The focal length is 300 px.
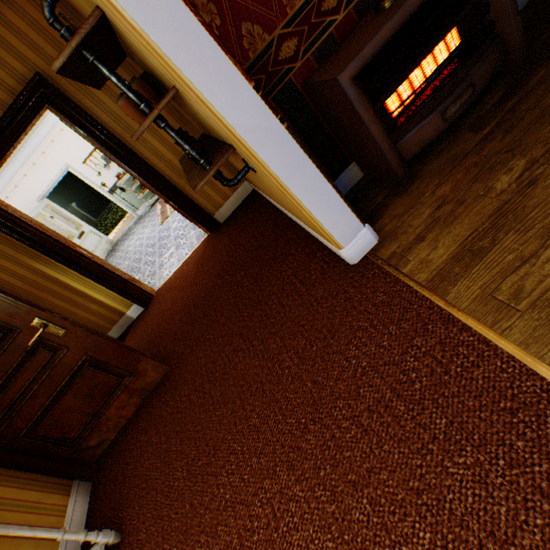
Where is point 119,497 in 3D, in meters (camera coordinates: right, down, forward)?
(-1.22, 1.74, 2.45)

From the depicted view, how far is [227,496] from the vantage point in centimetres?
178

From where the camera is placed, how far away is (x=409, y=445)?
4.30ft

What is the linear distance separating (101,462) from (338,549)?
258 centimetres

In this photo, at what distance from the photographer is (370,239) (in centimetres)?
203

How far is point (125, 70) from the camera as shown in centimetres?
317

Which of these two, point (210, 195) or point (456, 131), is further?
point (210, 195)

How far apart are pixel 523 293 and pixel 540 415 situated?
499 mm

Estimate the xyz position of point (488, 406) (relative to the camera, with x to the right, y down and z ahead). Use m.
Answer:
(0.83, 0.51, 1.20)

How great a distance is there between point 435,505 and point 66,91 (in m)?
4.36

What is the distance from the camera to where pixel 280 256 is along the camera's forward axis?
279 cm

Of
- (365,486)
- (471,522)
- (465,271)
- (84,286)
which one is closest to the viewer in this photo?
(471,522)

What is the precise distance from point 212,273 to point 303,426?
88.5 inches

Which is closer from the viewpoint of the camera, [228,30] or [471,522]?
[471,522]

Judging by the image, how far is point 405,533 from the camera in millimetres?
1168

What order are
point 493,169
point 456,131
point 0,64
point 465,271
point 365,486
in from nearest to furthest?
point 365,486 < point 465,271 < point 493,169 < point 456,131 < point 0,64

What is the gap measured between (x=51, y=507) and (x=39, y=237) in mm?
2761

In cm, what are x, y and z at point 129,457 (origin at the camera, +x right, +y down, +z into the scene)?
(-125, 156, 266)

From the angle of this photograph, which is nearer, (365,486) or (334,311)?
(365,486)

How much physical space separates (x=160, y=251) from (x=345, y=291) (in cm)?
449

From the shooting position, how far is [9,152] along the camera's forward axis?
321 centimetres

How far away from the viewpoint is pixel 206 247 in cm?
418

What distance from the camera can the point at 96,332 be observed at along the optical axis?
2.66m
